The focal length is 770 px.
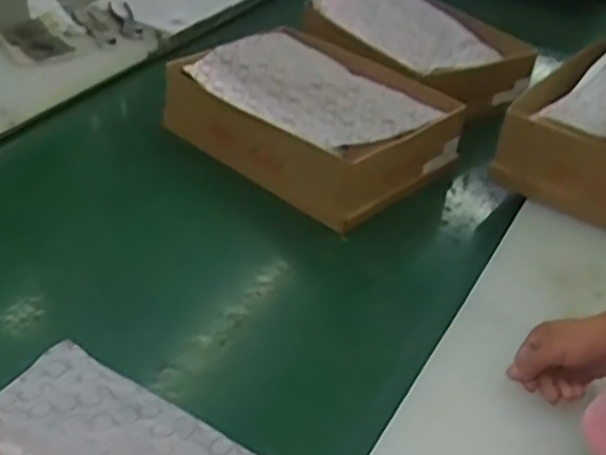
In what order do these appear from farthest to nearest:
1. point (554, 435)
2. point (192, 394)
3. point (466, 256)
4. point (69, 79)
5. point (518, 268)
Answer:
point (69, 79)
point (466, 256)
point (518, 268)
point (192, 394)
point (554, 435)

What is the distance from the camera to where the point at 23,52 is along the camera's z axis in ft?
5.160

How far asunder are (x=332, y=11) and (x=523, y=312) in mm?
958

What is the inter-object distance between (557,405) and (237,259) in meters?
0.544

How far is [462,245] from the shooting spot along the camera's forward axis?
4.053ft

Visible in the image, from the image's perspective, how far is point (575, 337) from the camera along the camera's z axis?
88.3cm

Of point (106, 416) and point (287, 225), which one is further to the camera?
point (287, 225)

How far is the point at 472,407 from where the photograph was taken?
88.3 centimetres

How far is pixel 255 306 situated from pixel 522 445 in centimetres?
38.3

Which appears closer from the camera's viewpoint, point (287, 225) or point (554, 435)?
point (554, 435)

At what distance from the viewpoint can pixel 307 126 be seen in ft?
4.391

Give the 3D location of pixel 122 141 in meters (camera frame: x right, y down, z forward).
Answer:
(-0.329, -0.156, 1.385)

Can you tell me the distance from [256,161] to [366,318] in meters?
0.380

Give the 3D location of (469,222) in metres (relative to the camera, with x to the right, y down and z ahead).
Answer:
(0.289, -0.008, 1.344)

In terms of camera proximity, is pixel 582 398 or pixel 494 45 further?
pixel 494 45

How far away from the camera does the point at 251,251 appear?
120.5 centimetres

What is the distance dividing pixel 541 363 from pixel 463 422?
119 mm

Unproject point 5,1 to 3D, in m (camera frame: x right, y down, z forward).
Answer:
(-0.794, -0.603, 2.012)

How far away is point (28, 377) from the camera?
3.015 feet

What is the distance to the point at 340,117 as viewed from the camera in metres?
1.334

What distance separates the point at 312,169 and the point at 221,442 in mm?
491

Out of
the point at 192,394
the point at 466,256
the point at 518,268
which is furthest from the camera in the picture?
the point at 466,256

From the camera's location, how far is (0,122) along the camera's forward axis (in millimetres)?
1371
